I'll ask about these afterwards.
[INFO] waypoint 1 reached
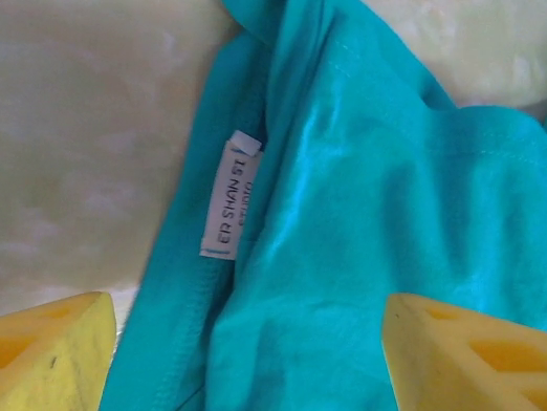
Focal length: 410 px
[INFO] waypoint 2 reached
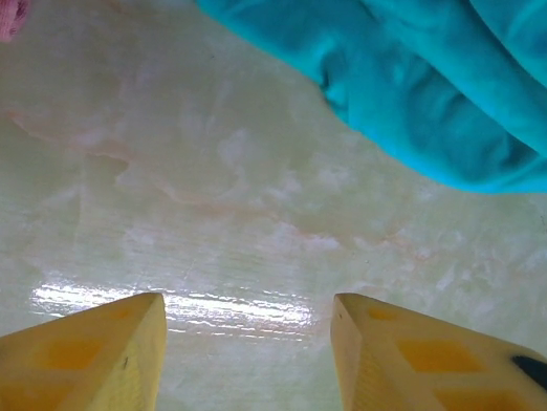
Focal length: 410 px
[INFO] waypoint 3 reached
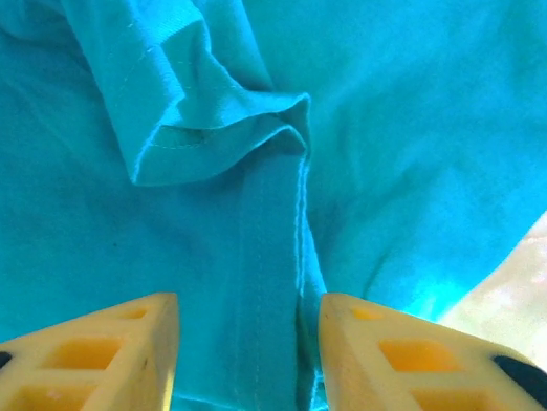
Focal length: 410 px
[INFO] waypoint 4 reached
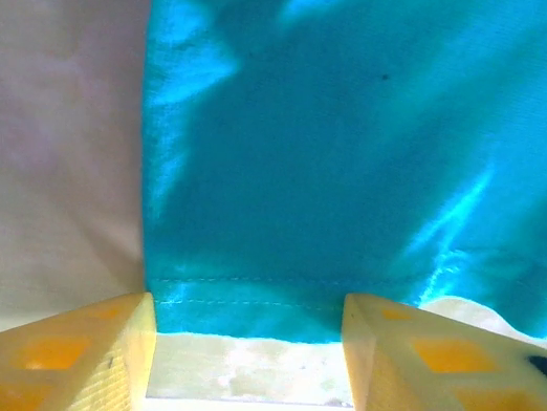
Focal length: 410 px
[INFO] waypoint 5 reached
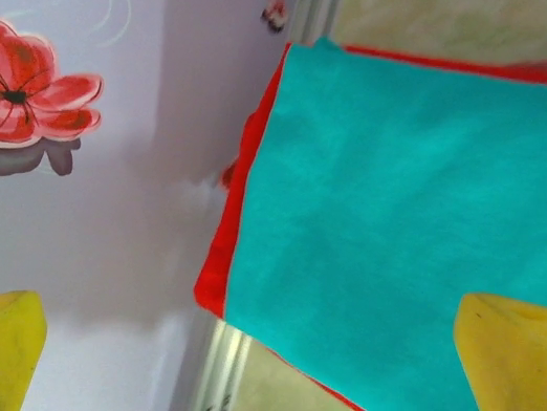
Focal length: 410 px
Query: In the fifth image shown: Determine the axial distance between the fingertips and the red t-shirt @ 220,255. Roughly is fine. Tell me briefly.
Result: Approximately 14 cm.
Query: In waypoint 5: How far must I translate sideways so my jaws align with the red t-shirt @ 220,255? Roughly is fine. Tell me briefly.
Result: 2 cm to the left.
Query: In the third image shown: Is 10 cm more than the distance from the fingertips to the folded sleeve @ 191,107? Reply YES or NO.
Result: YES
